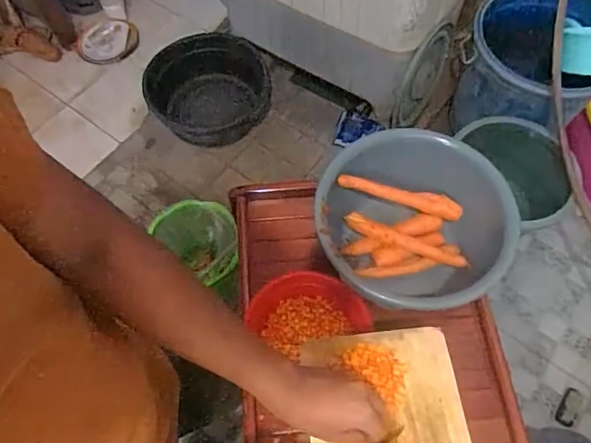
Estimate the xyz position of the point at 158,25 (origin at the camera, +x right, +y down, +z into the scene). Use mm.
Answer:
(-589, -845, 2035)

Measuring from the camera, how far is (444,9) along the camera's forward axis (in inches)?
51.60

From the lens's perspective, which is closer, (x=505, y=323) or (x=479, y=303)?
(x=479, y=303)

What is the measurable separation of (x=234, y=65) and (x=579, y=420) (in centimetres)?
151.7

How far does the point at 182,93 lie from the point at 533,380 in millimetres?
1465

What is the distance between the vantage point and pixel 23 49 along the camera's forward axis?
70.66 inches

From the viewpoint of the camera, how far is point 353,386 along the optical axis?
491mm

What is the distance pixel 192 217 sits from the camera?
1.34m

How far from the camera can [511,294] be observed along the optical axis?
1.46m

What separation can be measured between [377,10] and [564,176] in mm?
693

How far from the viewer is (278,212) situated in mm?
907

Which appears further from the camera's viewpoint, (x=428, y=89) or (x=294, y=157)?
(x=294, y=157)

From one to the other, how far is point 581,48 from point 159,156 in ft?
4.38

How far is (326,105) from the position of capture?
1738mm

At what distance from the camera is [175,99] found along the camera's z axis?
66.99 inches

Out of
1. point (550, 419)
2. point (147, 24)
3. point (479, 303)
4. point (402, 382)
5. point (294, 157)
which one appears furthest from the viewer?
point (147, 24)

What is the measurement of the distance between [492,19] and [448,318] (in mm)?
1061

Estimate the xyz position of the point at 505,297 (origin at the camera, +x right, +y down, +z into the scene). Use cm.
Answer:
(63.9, 23.2, 146.6)

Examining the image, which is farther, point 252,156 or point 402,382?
point 252,156

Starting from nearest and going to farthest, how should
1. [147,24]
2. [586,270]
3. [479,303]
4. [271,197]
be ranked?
[479,303] < [271,197] < [586,270] < [147,24]

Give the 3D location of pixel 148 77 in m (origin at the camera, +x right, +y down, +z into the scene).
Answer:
(-0.540, -0.530, 1.740)

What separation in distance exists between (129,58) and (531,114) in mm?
1365

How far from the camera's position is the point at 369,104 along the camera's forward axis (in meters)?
1.64
